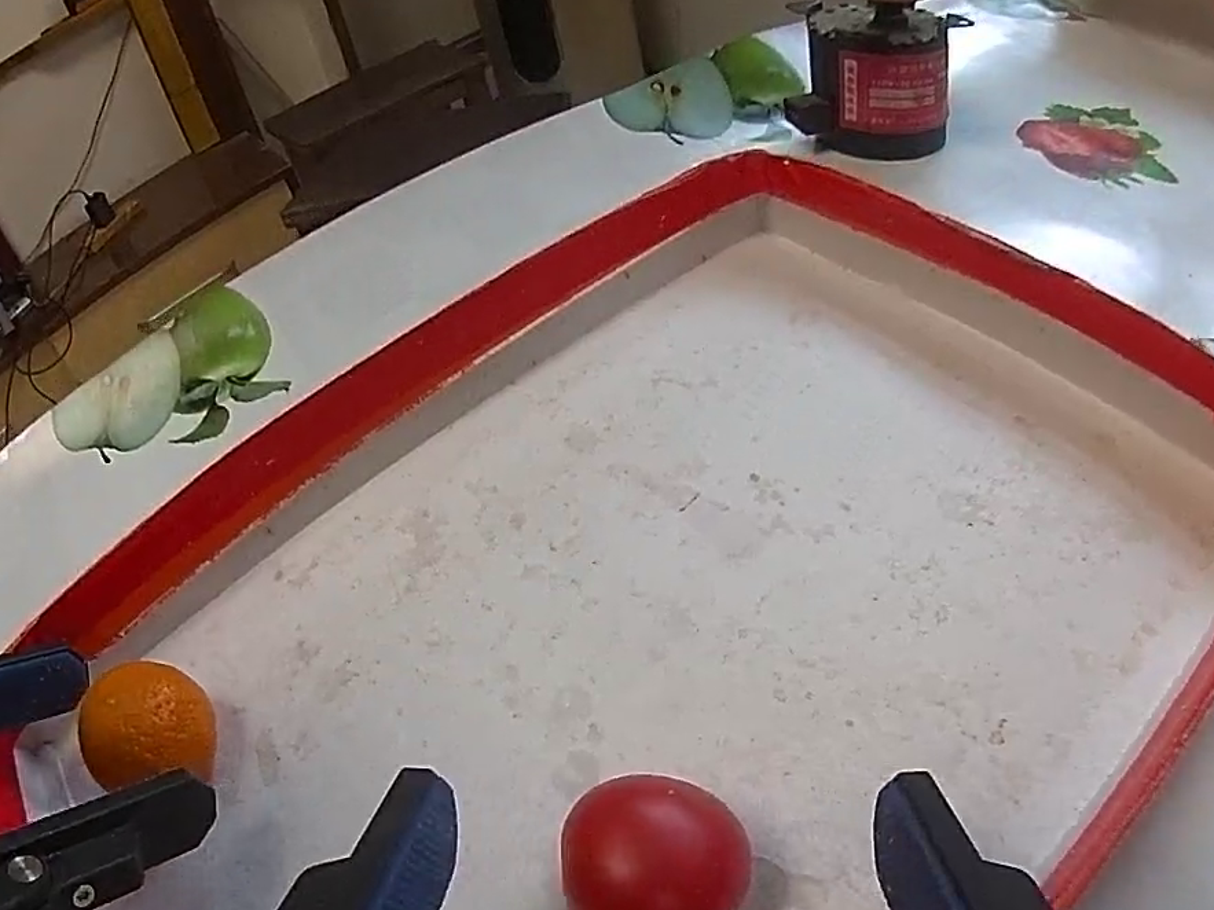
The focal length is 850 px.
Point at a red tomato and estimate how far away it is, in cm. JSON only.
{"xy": [656, 865], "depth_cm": 13.0}
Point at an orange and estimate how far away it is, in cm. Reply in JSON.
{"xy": [145, 715], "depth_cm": 15.9}
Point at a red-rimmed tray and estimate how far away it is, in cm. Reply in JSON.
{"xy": [924, 380], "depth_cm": 22.1}
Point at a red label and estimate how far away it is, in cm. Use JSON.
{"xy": [886, 95], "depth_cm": 28.4}
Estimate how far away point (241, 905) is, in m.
0.159
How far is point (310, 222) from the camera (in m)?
1.011
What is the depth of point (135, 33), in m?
1.327
